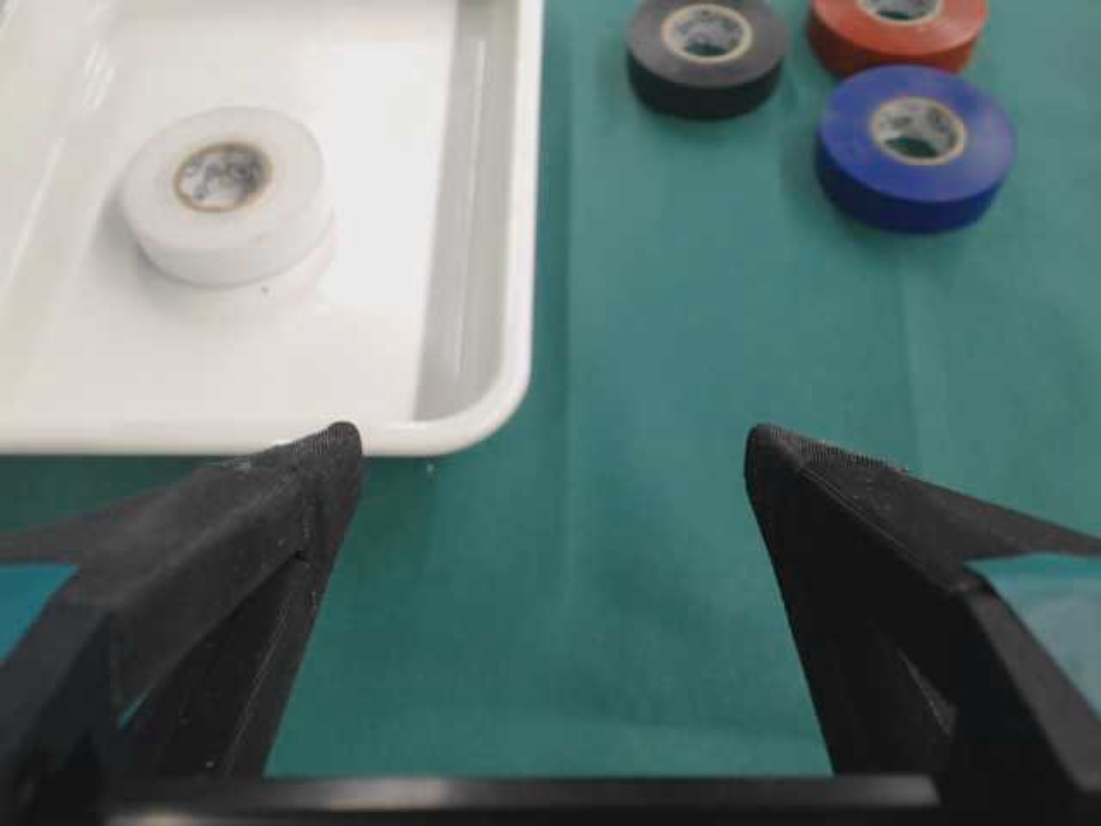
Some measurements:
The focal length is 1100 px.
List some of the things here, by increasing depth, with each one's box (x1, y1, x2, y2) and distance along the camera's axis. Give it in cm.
white plastic tray: [0, 0, 542, 456], 40.1 cm
white tape roll: [122, 108, 332, 287], 41.6 cm
blue tape roll: [817, 65, 1015, 232], 44.0 cm
black tape roll: [628, 0, 788, 119], 45.4 cm

